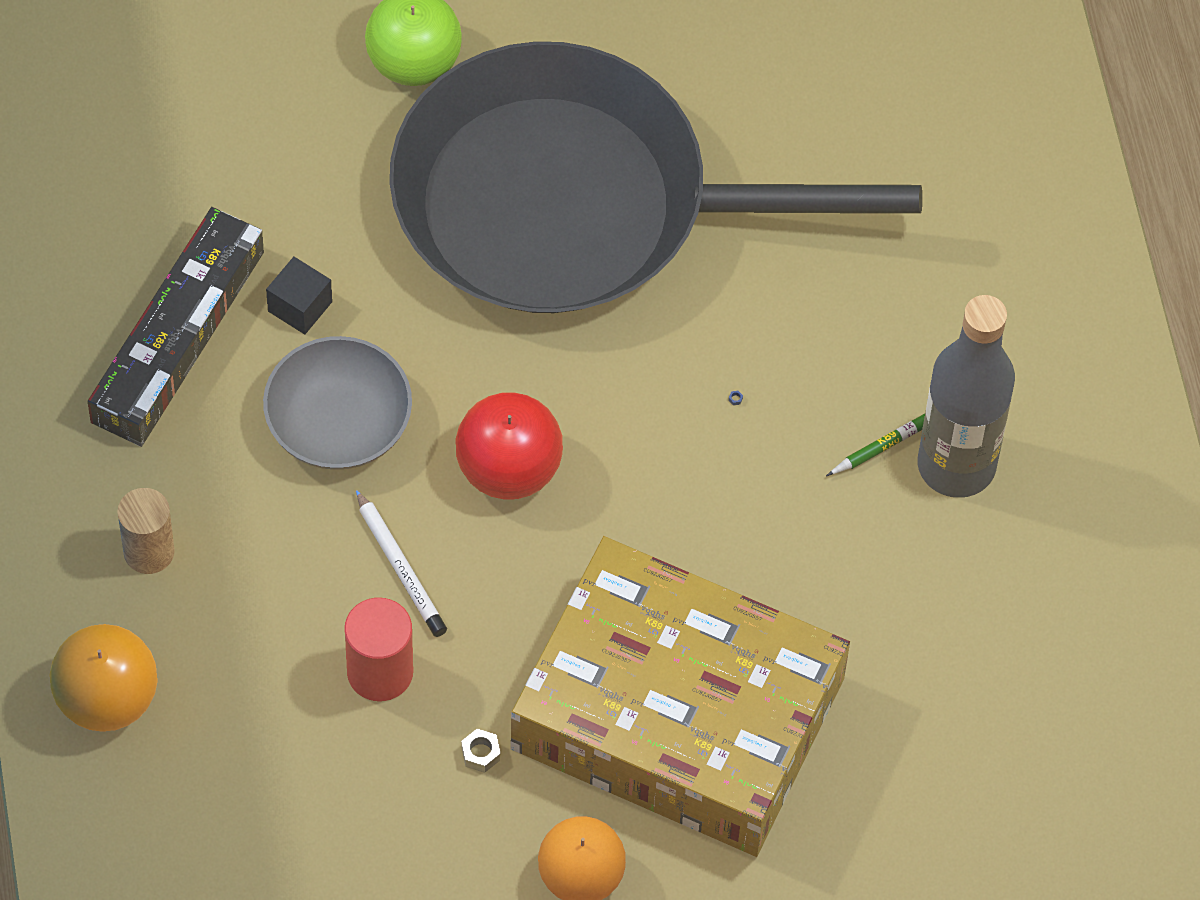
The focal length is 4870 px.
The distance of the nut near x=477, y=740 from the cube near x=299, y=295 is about 0.38 metres.
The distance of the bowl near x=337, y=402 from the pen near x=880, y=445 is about 0.41 metres.
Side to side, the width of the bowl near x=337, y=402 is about 0.11 metres.
